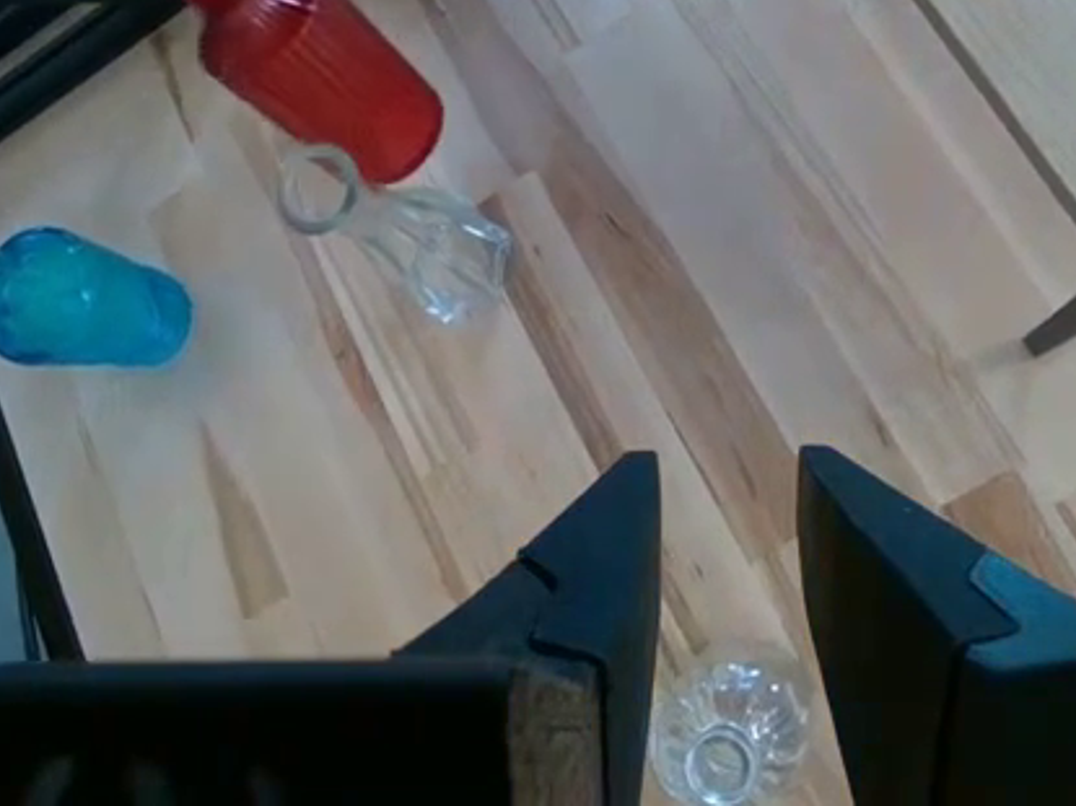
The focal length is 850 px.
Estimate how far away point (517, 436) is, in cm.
43.2
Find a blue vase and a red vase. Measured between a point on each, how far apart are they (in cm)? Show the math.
Blue vase: at (71, 304), depth ≈ 41.7 cm
Red vase: at (296, 50), depth ≈ 31.9 cm
Difference in the image plane ≈ 17.9 cm
Depth difference = 41.7 - 31.9 = 9.8 cm
Distance = √(difference in the image plane² + depth difference²) = √(17.9² + 9.8²) = 20.4 cm
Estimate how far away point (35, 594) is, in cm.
48.6
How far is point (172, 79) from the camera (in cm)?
51.5
